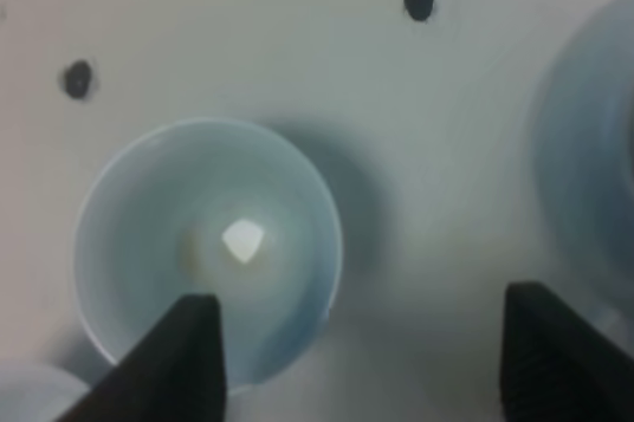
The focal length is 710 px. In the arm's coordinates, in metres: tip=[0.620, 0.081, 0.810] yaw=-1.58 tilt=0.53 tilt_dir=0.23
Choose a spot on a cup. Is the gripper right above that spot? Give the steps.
Cup: pixel (206, 206)
Where the gripper would land: (378, 294)
Gap right in the image ≈ -0.041 m
Gap up in the image ≈ 0.022 m
Image right, in the arm's axes = (cos(yaw), sin(yaw)) = (cos(-1.58), sin(-1.58)) = (-0.009, -1.000)
Image up, in the arm's axes = (-sin(yaw), cos(yaw)) = (1.000, -0.009)
Move = gap right · image right + gap up · image up = -0.041 · (-0.009, -1.000) + 0.022 · (1.000, -0.009) = (0.022, 0.041) m
Goal = tip + move = (0.620, 0.081) + (0.022, 0.041) = (0.642, 0.122) m
Distance to move = √(0.022² + 0.041²) = 0.047 m
Lined up (within 0.02 m)? 0.047 ≥ 0.02, so no
